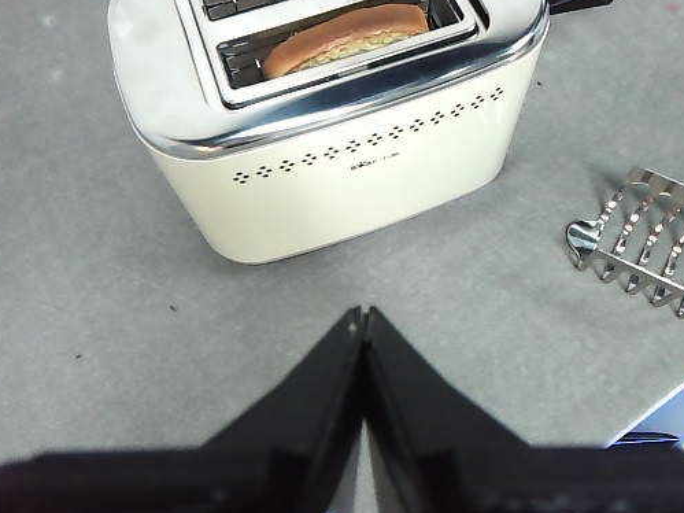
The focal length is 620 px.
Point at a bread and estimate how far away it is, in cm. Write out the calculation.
Position in the image: (362, 29)
Endpoints: (266, 57), (423, 12)
Size in pixels = √((423 − 266)² + (57 − 12)²) = 163 px
Actual size ≈ 9.4 cm
Distance = focal length × actual size / size in pixels = 620 × 9.4 / 163 = 35.8 cm
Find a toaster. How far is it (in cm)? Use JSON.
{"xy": [304, 159], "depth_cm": 34.7}
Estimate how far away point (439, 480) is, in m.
0.061
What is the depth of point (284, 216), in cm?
40.2
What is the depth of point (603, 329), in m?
0.451
